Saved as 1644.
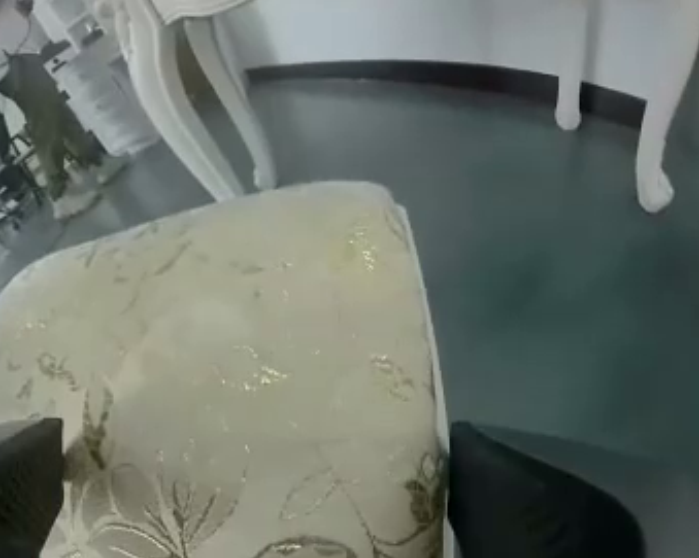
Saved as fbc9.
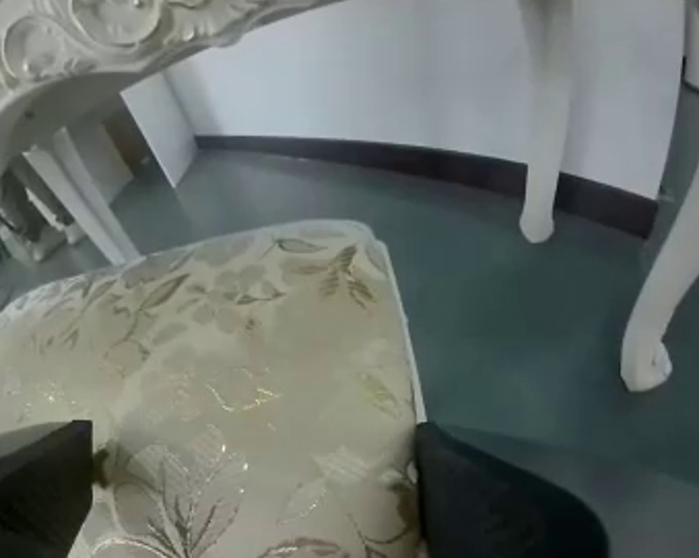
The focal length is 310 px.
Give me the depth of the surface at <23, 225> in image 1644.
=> 1.58 meters
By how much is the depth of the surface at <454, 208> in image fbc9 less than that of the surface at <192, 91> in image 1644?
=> 1.36 meters
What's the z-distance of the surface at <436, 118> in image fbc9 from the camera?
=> 0.91 meters
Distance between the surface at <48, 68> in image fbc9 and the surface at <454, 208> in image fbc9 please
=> 0.93 meters
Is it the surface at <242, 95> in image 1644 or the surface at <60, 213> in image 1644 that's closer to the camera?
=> the surface at <242, 95> in image 1644
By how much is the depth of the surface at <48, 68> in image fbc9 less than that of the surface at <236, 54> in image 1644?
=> 1.76 meters
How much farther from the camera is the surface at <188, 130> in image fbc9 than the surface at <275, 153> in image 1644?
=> 0.60 meters
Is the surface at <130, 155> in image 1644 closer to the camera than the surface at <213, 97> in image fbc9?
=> no
